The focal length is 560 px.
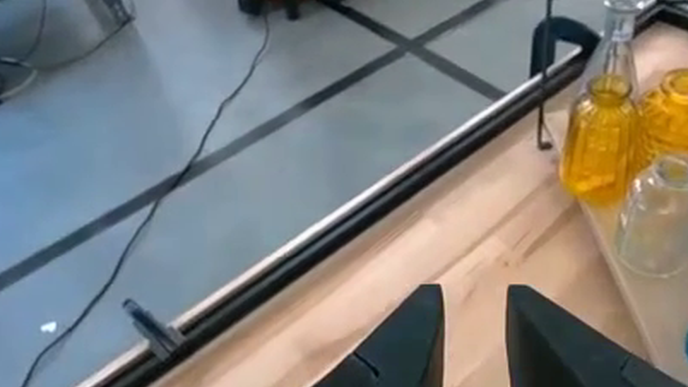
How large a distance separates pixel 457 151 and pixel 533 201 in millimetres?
104

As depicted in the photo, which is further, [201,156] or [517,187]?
[201,156]

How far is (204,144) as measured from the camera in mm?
2123

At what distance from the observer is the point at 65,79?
2.612 meters

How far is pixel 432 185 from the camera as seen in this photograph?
1.936 feet

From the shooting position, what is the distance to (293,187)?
73.89 inches

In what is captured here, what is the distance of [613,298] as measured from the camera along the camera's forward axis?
45.4cm

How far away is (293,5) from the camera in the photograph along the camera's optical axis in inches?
102.58

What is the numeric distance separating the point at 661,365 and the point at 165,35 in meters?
2.747

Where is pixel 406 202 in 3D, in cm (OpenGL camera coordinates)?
(6.7, -1.0, -58.1)

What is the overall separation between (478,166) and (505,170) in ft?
0.100

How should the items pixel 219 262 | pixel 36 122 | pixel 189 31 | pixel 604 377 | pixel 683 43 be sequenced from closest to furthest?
pixel 604 377 < pixel 683 43 < pixel 219 262 < pixel 36 122 < pixel 189 31

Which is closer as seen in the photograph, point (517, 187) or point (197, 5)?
point (517, 187)

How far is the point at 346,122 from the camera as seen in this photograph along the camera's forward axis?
205.8 centimetres

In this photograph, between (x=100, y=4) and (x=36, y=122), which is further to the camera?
(x=100, y=4)

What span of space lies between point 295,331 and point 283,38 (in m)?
2.218

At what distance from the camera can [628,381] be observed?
0.062 meters

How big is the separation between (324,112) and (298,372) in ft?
5.620

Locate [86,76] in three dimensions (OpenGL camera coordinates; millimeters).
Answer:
(-1099, 505, -2609)

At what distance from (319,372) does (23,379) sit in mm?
1406

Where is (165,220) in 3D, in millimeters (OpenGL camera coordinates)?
(-564, -88, -1885)

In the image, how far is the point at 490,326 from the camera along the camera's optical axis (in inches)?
18.22

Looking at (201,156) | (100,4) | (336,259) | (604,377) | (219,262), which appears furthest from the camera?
(100,4)
